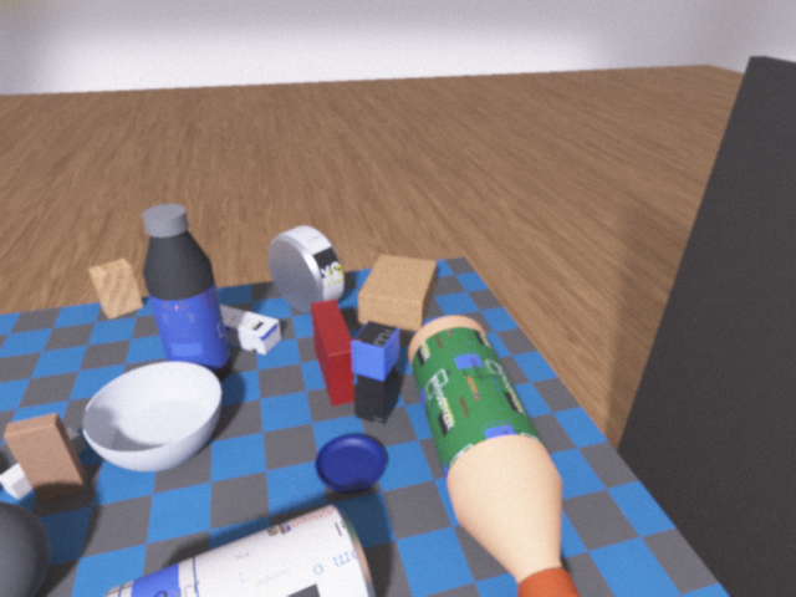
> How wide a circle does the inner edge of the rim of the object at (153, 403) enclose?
3.6 inches
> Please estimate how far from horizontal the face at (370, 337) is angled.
1 degree
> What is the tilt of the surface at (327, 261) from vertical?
33 degrees
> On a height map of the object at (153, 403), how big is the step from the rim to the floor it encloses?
1.2 inches
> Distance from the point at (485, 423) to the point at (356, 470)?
4.2 inches
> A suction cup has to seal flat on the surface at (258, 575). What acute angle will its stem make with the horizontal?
82 degrees
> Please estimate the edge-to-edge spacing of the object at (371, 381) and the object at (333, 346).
0.2 inches
